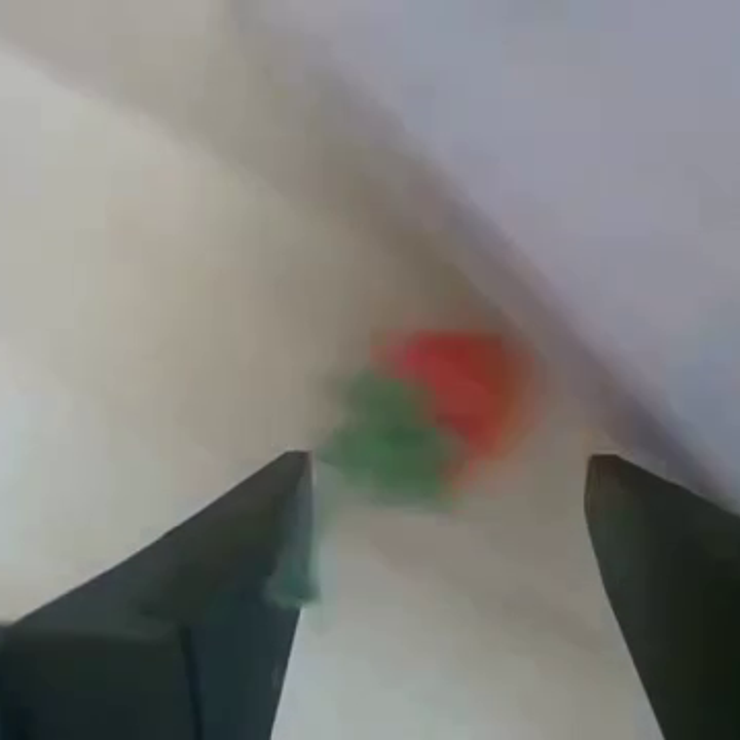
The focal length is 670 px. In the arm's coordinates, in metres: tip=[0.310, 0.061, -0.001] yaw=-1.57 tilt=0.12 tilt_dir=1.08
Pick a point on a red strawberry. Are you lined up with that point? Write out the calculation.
Red strawberry: pixel (453, 401)
Going straight down, the gripper lands at: (468, 464)
Error right in the image ≈ -0.003 m
Error up in the image ≈ 0.012 m
Image right, in the arm's axes = (cos(yaw), sin(yaw)) = (cos(-1.57), sin(-1.57)) = (0.001, -1.000)
Image up, in the arm's axes = (-sin(yaw), cos(yaw)) = (1.000, 0.001)
Move = error right × image right + error up × image up = -0.003 × (0.001, -1.000) + 0.012 × (1.000, 0.001) = (0.012, 0.003) m
Target = tip + move = (0.310, 0.061) + (0.012, 0.003) = (0.322, 0.064) m
Distance to move = √(0.012² + 0.003²) = 0.012 m
Lined up (within 0.02 m)? 0.012 < 0.02, so yes
